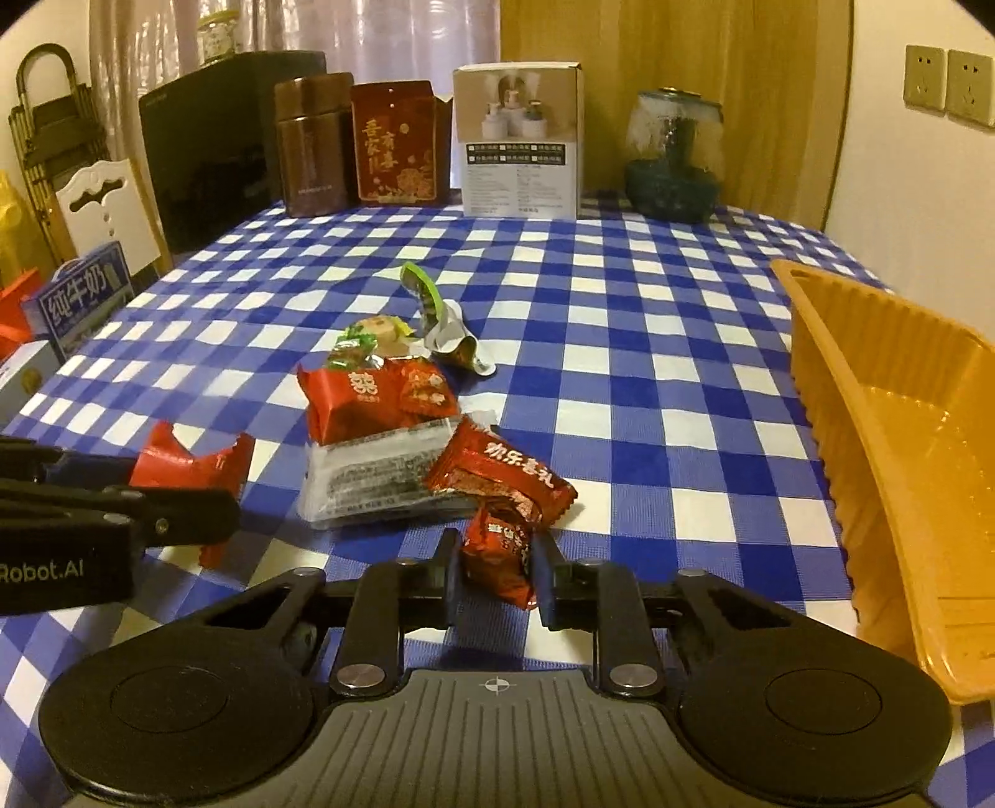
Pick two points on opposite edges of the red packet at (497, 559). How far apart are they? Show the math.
Actual size: about 3.4 cm
Edges: (493, 501), (500, 597)
Apparent size = sqrt((500 - 493)^2 + (597 - 501)^2) = 96 px
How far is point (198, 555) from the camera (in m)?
0.168
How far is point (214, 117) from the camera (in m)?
0.585
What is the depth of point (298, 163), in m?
0.487
